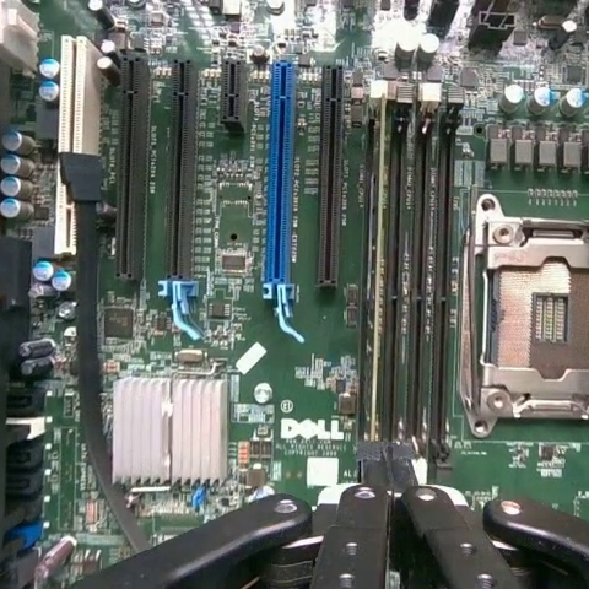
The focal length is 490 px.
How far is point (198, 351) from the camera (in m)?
0.20
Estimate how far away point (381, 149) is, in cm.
18.4
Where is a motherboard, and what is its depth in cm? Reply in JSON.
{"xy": [373, 209], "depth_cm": 20.2}
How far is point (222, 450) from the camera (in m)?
0.20
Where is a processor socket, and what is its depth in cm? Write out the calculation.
Position in the image: (547, 336)
Edges: (548, 417), (550, 219)
Size in the image = √((550 - 548)² + (417 - 219)²) = 198 px
Physical size ≈ 8.3 cm
Depth = focal length · physical size / size in the image = 490 · 8.3 / 198 = 20.5 cm
